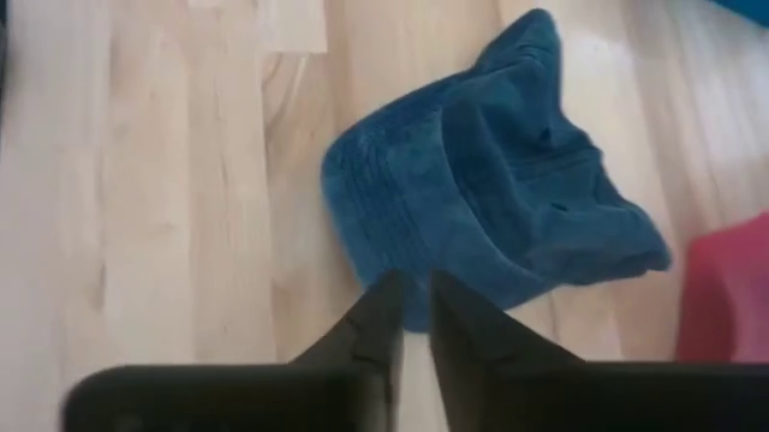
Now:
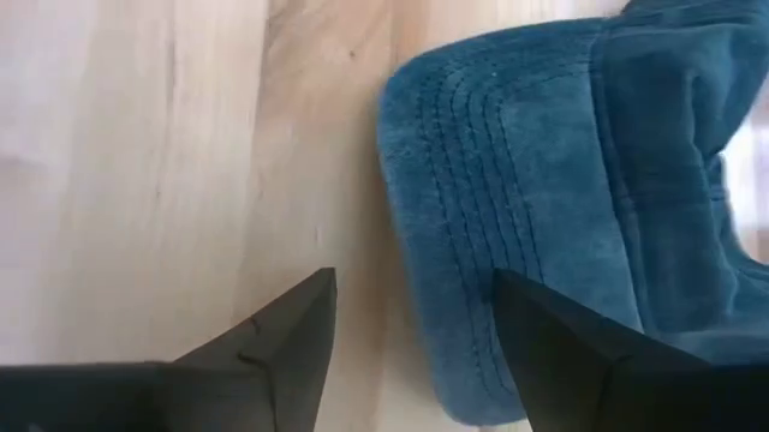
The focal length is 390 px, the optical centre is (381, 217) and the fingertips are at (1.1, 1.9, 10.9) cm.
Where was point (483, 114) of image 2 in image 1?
[376, 157]
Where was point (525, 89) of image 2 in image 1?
[401, 136]
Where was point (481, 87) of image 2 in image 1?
[375, 142]
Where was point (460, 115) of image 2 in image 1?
[364, 161]
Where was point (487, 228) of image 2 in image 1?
[383, 217]
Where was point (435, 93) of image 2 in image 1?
[350, 152]
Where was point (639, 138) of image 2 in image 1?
[463, 146]
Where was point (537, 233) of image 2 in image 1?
[413, 213]
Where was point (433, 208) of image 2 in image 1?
[351, 212]
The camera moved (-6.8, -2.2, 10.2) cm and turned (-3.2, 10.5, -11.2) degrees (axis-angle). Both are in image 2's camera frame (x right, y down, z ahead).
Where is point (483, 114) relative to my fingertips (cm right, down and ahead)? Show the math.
Same point in image 1: (376, 157)
Lens distortion: small
With the camera's turn undone = (376, 157) rotated by (3.2, -10.5, 11.2) degrees = (318, 126)
Shift in x = 318 - 483 = -165 px
Pixels from centre = 318 - 381 = -63 px
Depth = (focal length * move right - pixels from centre * move ahead) / shift = (390 * (-6.8) - (-63) * 10.2) / (-165) = (-2652 - (-642.6)) / (-165) = -2009.4 / (-165) = 12.2 cm
Right of the camera = (x - centre x) * depth / focal length = (483 - 381) * 12.2 / 390 = 3.2 cm
Down from the camera = (y - centre y) * depth / focal length = (114 - 217) * 12.2 / 390 = -3.2 cm
From the fingertips = (right, down, depth) - fingertips = (3.2, -3.2, 12.2) - (1.1, 1.9, 10.9) = (2.1, -5.1, 1.3) cm
Between the fingers? no
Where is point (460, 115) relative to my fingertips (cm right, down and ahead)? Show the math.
Same point in image 1: (364, 161)
Lens distortion: small
With the camera's turn undone = (364, 161) rotated by (3.2, -10.5, 11.2) degrees = (305, 128)
Shift in x = 305 - 460 = -155 px
Pixels from centre = 305 - 381 = -76 px
Depth = (focal length * move right - pixels from centre * move ahead) / shift = (390 * (-6.8) - (-76) * 10.2) / (-155) = (-2652 - (-775.2)) / (-155) = -1876.8 / (-155) = 12.1 cm
Right of the camera = (x - centre x) * depth / focal length = (460 - 381) * 12.1 / 390 = 2.5 cm
Down from the camera = (y - centre y) * depth / focal length = (115 - 217) * 12.1 / 390 = -3.2 cm
From the fingertips = (right, down, depth) - fingertips = (2.5, -3.2, 12.1) - (1.1, 1.9, 10.9) = (1.4, -5.1, 1.2) cm
Between the fingers? no
